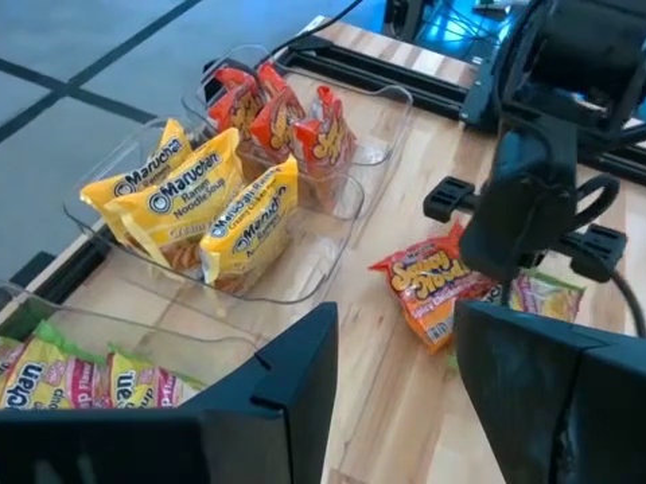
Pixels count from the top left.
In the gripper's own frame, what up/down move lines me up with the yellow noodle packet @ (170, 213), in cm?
Go 6.1 cm down.
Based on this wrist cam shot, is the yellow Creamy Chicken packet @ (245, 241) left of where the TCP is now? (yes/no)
Yes
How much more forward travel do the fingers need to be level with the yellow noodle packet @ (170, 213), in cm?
32.0 cm in the pointing direction.
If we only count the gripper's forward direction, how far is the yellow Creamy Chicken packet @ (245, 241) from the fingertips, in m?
Approximately 0.289 m.
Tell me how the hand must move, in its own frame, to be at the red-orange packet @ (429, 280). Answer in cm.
You'd move 7.0 cm right, 14.1 cm down and 33.8 cm forward.
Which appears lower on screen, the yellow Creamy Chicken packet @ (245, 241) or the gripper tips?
The gripper tips are lower in the photo.
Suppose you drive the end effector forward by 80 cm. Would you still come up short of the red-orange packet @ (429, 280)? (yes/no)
No
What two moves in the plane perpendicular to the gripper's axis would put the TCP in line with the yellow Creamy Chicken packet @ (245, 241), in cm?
Shift 11.4 cm left and 7.9 cm down.
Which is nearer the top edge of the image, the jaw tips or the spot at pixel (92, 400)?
The jaw tips are nearer the top of the image than the spot at pixel (92, 400).
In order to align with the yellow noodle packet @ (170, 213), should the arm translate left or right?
Pretty sure it's left.
